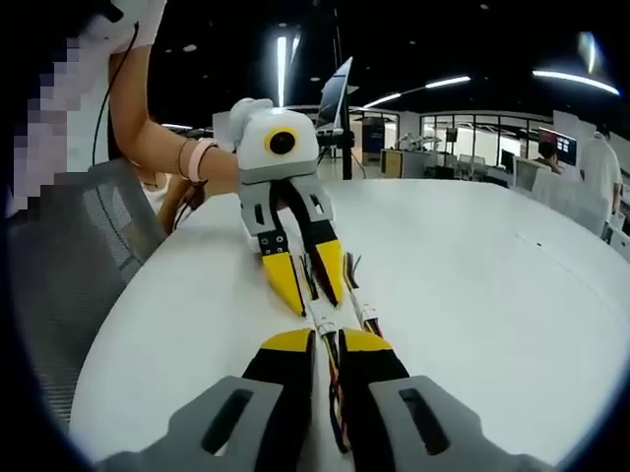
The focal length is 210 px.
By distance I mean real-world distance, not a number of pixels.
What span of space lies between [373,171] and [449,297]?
5.364 metres

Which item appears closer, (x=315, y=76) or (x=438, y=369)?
(x=438, y=369)

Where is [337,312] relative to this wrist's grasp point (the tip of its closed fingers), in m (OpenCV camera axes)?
(0.000, -0.002, 0.019)

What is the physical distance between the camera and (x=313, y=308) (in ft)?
0.492

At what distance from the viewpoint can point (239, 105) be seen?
6.27 inches

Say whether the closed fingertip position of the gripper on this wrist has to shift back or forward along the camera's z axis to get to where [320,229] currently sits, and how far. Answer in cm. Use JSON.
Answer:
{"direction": "forward", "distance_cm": 4.5}

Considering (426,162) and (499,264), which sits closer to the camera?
(499,264)

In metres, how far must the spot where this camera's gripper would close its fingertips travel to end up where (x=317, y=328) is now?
0.016

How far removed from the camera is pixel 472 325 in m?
0.116

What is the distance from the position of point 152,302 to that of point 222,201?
373 mm

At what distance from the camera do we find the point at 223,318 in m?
0.140

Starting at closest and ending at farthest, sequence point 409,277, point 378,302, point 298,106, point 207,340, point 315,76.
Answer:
1. point 207,340
2. point 378,302
3. point 409,277
4. point 315,76
5. point 298,106

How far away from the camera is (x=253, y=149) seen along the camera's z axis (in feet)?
0.533

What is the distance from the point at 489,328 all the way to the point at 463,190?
1.958ft

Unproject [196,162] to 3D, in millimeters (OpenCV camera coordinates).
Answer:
(-163, -101, 221)

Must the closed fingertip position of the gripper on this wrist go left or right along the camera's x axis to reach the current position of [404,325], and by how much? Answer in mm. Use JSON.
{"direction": "right", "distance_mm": 46}

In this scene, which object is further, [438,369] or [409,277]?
[409,277]

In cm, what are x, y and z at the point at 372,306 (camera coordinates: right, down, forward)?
(3.8, 5.0, 14.8)

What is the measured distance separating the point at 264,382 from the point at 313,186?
0.563 feet

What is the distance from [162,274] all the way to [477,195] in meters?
0.762

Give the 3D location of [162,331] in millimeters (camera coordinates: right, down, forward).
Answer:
(-127, 74, 118)

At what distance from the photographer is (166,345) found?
0.107m

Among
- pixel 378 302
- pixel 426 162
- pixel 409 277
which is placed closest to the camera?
pixel 378 302

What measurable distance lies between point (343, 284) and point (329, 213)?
0.208ft

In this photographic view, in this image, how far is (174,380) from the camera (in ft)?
0.275

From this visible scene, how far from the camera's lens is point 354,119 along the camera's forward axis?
5.035 meters

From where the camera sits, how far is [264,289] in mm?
174
